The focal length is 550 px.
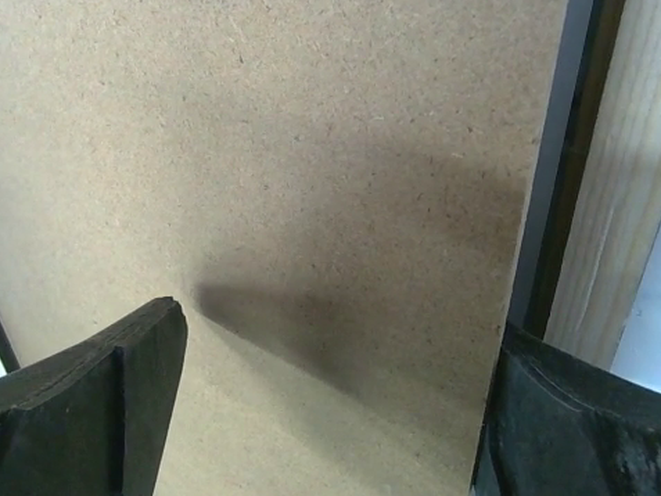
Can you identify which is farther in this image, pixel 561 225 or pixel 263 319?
pixel 263 319

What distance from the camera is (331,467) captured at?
0.553ft

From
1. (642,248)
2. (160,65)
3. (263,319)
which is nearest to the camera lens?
(642,248)

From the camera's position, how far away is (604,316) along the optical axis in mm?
115

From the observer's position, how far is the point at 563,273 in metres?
0.12

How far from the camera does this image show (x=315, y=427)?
0.16 m

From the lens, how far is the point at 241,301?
0.507 feet

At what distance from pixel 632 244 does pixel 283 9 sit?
0.08 m

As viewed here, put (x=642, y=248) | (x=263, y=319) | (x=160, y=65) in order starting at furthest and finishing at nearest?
(x=263, y=319)
(x=160, y=65)
(x=642, y=248)

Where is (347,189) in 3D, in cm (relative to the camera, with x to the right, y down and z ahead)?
(0.3, -1.2, 11.4)

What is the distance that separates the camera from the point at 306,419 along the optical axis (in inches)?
6.46

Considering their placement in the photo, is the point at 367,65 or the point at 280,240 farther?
the point at 280,240

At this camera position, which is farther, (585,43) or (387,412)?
(387,412)

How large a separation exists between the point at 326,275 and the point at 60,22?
10.4 cm

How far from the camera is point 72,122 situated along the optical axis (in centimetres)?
16.9

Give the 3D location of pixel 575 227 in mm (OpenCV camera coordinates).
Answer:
(50, -4, 110)

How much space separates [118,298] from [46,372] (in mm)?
114

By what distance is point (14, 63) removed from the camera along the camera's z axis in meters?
0.18

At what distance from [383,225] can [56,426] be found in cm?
6.8

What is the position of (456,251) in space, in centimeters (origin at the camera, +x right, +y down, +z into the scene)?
(2.4, 0.1, 10.5)

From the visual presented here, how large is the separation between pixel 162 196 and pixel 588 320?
11.5 cm

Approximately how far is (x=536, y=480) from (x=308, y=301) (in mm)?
69

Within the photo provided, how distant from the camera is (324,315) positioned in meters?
0.14
